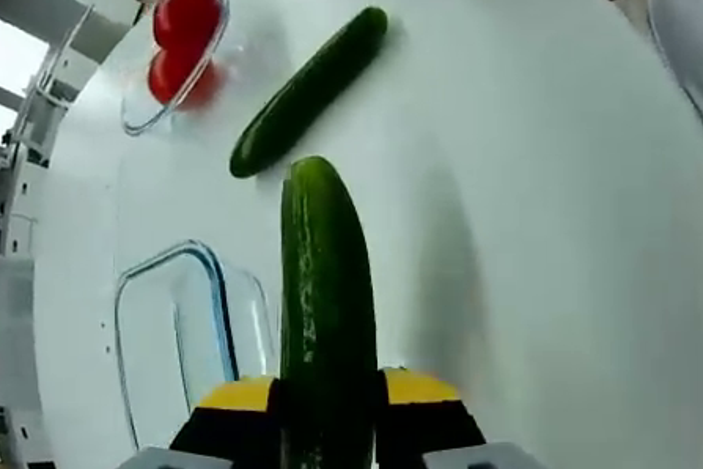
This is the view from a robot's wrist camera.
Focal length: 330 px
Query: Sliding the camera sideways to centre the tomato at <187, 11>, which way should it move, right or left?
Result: left
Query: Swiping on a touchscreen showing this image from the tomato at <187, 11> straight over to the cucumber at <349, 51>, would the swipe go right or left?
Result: right
